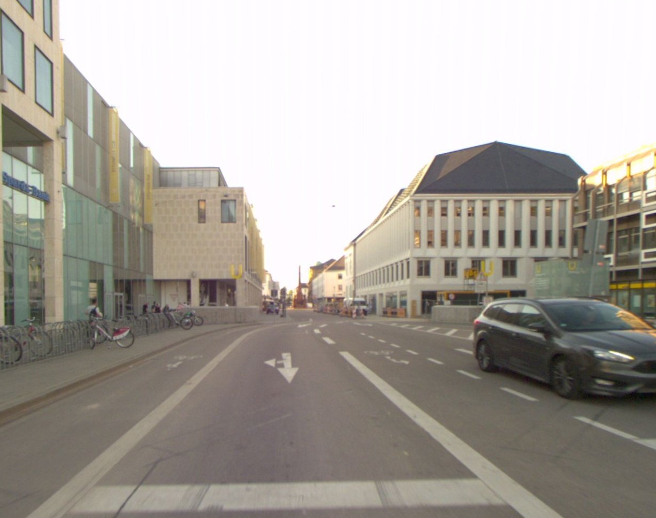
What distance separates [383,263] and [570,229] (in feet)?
74.4

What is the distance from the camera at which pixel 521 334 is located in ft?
28.3

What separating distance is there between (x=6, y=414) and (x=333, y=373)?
6.20m

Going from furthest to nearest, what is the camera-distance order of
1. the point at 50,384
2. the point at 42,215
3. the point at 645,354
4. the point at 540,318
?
the point at 42,215 → the point at 50,384 → the point at 540,318 → the point at 645,354

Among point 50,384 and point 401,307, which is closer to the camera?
point 50,384

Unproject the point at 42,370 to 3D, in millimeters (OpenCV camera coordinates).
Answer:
(-6986, 2706, 10962)

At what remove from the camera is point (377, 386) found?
29.8 feet

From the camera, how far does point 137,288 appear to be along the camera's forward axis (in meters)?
54.0

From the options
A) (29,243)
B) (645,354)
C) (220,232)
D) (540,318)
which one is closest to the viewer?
(645,354)

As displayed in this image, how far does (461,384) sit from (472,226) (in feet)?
158

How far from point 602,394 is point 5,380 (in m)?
10.9

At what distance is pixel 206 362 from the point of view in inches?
508

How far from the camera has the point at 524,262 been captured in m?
55.3

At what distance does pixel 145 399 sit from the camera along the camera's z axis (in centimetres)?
798

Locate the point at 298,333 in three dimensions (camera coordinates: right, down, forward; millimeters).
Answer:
(-1507, 3644, 23229)

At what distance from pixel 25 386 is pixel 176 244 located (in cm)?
4438

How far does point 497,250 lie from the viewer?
2173 inches

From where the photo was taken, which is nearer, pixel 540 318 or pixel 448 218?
pixel 540 318

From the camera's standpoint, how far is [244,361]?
42.2ft

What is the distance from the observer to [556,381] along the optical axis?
752cm

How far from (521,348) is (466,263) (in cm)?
4758

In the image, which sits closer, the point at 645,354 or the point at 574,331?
the point at 645,354

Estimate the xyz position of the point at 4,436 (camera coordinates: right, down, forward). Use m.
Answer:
(-4.21, 2.29, 5.68)
